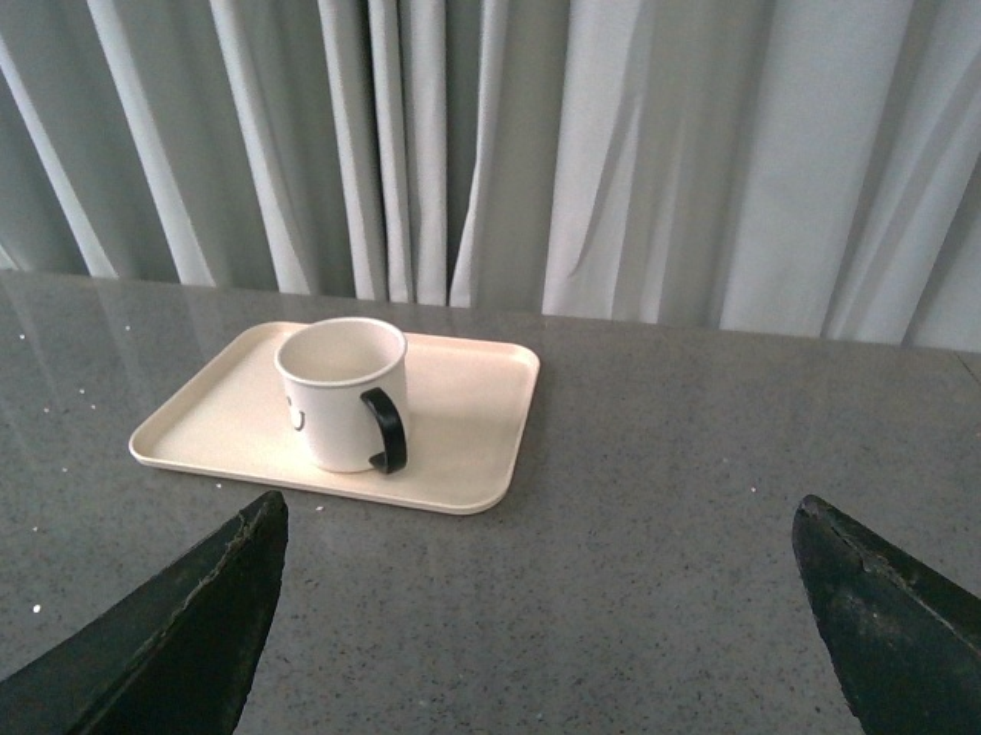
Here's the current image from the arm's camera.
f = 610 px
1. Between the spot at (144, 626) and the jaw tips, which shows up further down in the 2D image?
the spot at (144, 626)
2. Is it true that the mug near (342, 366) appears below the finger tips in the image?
no
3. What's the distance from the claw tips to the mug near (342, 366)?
39.7 centimeters
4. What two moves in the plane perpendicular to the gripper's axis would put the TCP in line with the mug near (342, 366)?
12.5 centimeters left, 16.4 centimeters down
